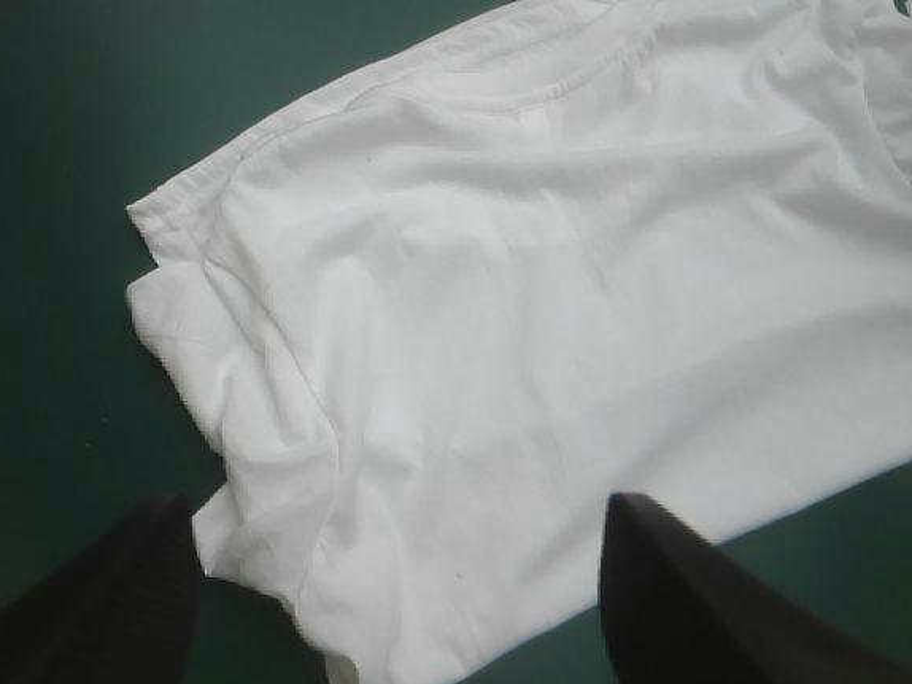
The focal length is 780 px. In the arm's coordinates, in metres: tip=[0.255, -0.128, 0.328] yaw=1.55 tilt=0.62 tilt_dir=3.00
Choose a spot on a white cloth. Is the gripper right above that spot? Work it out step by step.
White cloth: pixel (574, 253)
Where the gripper would land: (361, 546)
Error right in the picture ≈ 0.112 m
Error up in the picture ≈ 0.142 m
Picture right, in the arm's axes = (cos(yaw), sin(yaw)) = (cos(1.55), sin(1.55)) = (0.021, 1.000)
Picture up, in the arm's axes = (-sin(yaw), cos(yaw)) = (-1.000, 0.021)
Move = error right × picture right + error up × picture up = 0.112 × (0.021, 1.000) + 0.142 × (-1.000, 0.021) = (-0.140, 0.115) m
Goal = tip + move = (0.255, -0.128) + (-0.140, 0.115) = (0.115, -0.013) m
Distance to move = √((-0.140)² + 0.115²) = 0.181 m
Lined up (within 0.02 m)? 0.181 ≥ 0.02, so no
